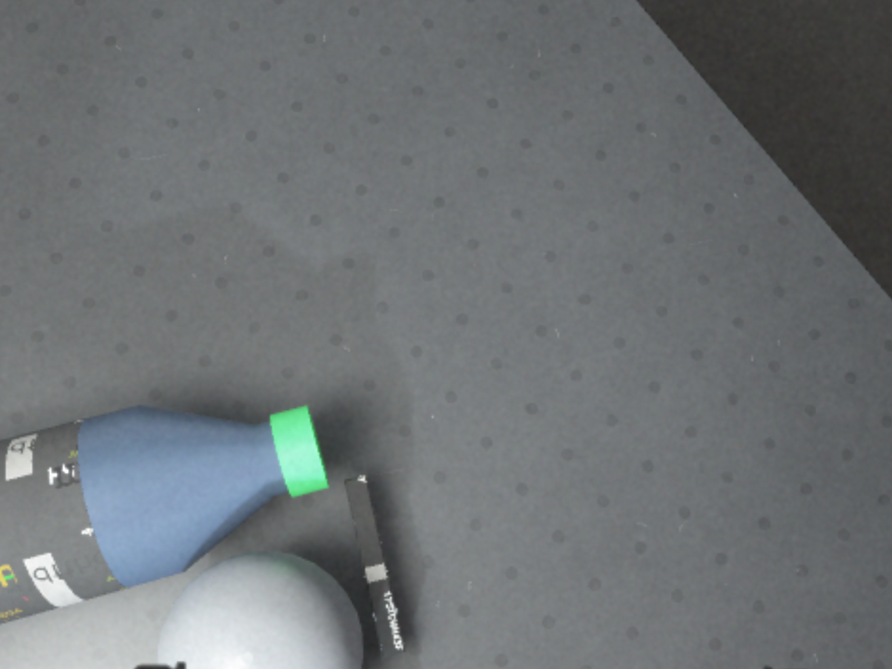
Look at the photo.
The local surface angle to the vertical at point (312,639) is 54 deg.
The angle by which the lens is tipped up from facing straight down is 16 deg.
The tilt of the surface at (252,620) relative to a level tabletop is 21 deg.
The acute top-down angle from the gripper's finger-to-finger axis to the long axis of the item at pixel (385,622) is 76 deg.
